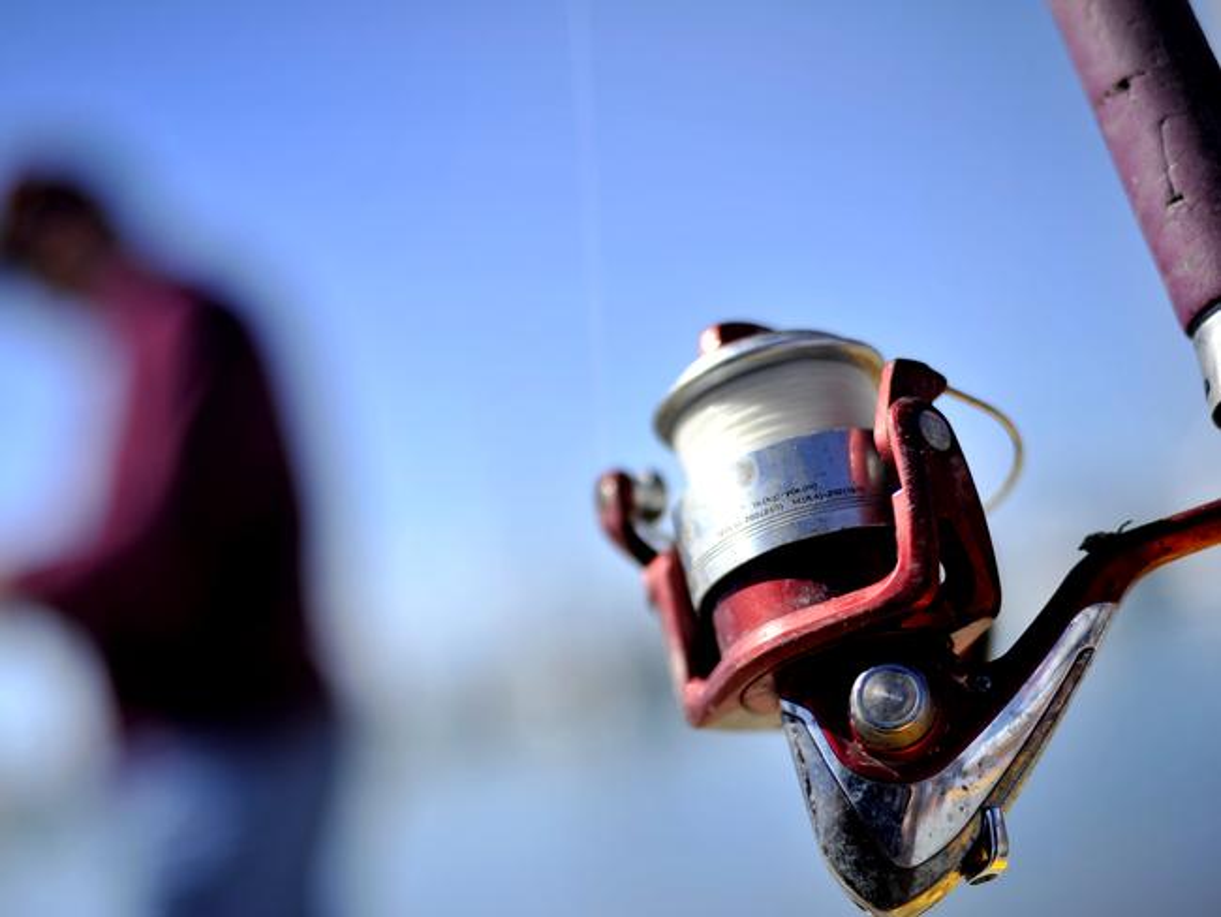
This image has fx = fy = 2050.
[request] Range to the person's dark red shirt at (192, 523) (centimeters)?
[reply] Approximately 267.5 cm
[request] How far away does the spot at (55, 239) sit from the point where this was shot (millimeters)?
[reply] Approximately 2980 mm
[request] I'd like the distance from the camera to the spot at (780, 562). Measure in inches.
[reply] Approximately 89.9 in
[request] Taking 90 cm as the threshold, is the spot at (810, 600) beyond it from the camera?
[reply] Yep
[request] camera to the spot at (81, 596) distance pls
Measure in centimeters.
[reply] Approximately 265.7 cm
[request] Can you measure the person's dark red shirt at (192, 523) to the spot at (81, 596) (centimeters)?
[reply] Approximately 17.0 cm
